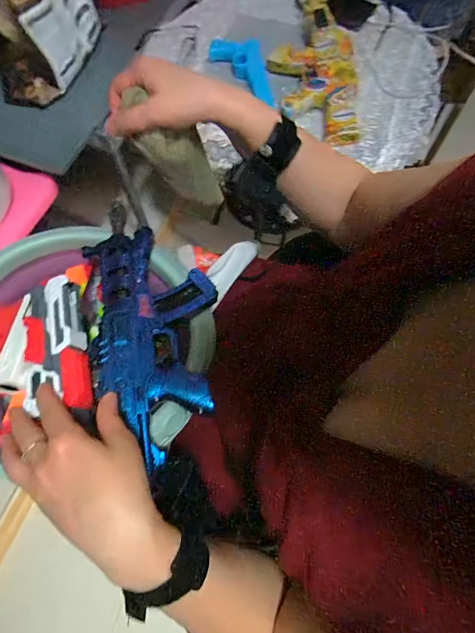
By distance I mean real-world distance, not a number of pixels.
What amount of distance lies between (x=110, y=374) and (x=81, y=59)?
694 mm

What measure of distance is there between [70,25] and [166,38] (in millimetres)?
190

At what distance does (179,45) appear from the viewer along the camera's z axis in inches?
30.58

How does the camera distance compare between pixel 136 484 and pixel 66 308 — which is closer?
pixel 136 484

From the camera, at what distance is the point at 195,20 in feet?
2.477

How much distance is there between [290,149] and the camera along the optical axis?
1.297 feet

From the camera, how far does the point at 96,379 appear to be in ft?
1.218

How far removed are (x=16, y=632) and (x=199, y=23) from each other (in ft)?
5.092

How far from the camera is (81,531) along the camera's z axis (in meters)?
0.250

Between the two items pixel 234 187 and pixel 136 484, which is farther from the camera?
pixel 234 187

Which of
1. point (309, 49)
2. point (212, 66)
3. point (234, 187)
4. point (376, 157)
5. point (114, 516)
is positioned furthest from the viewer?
point (212, 66)

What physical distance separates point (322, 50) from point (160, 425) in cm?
69.9

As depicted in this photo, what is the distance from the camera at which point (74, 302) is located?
0.381 meters

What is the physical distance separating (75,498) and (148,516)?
0.175 feet

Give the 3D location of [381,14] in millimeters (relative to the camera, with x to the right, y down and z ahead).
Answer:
(301, -634, 757)

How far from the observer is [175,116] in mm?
365

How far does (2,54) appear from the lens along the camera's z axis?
0.619 metres

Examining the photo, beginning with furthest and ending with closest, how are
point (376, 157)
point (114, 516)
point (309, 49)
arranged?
1. point (309, 49)
2. point (376, 157)
3. point (114, 516)

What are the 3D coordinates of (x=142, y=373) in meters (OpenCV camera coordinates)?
(-0.102, 0.060, 0.385)

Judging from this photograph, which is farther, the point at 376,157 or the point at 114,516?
the point at 376,157

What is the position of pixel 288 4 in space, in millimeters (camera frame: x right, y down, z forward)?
(111, -677, 785)

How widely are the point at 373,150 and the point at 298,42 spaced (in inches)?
15.53

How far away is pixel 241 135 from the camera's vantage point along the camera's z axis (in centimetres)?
38.2
